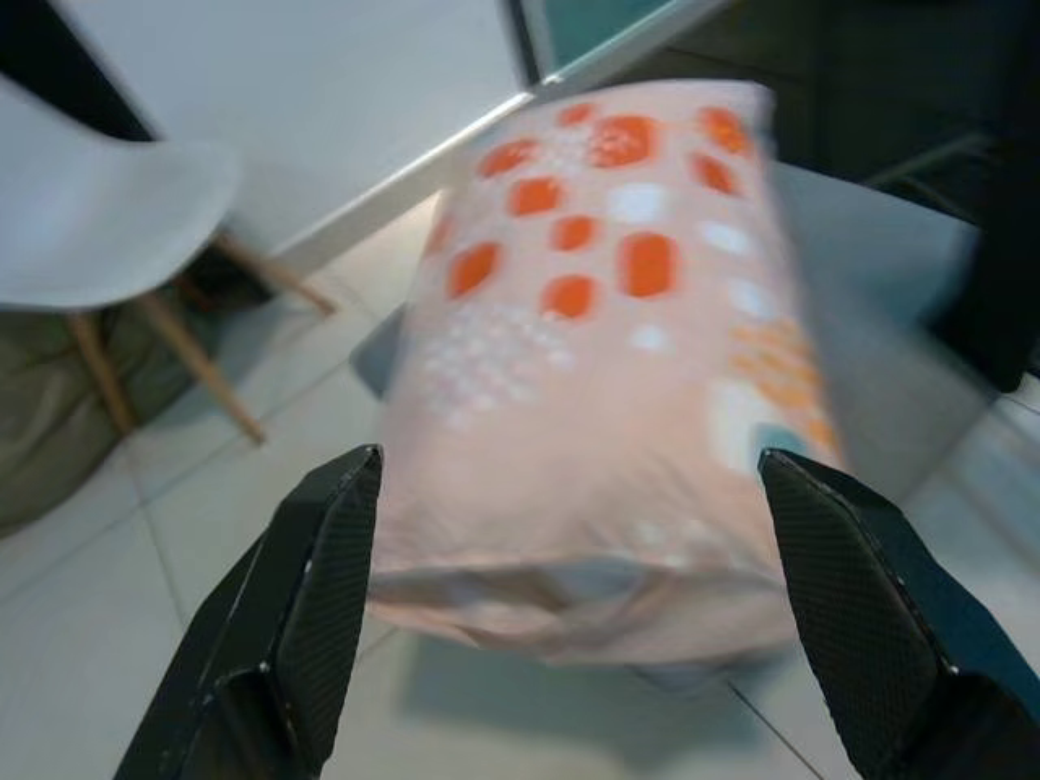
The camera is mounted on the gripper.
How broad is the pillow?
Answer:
359 mm.
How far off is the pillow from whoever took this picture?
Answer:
506 mm.
